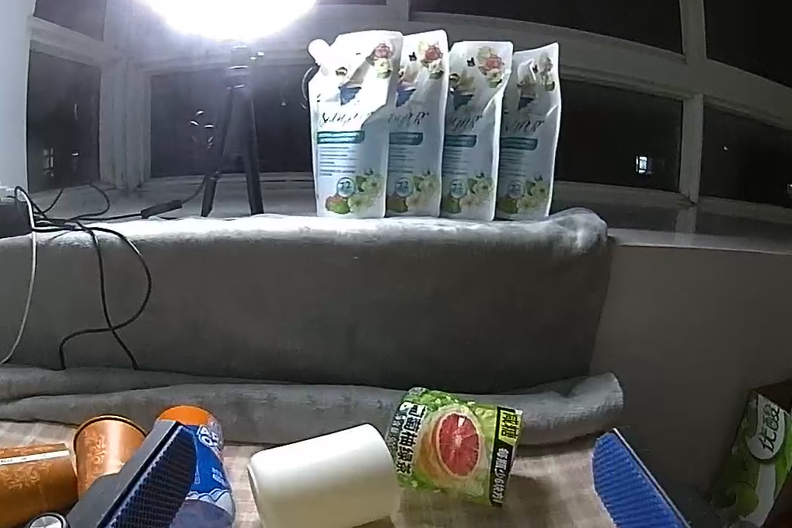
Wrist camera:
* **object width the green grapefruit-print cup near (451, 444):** 3.6 inches
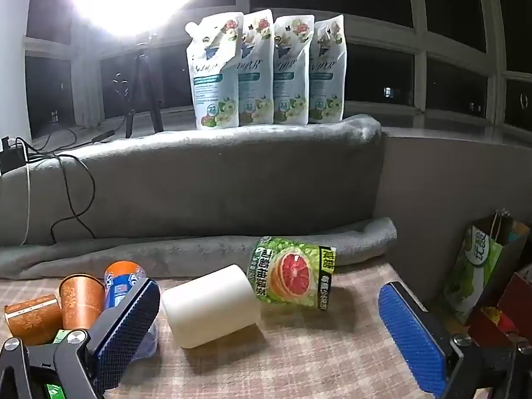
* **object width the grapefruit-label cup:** 3.6 inches
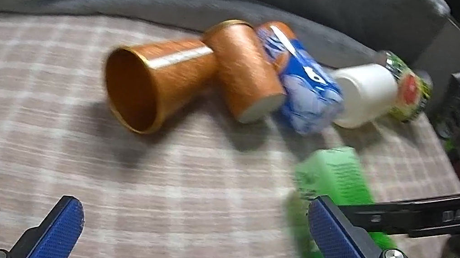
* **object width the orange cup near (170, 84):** 2.3 inches
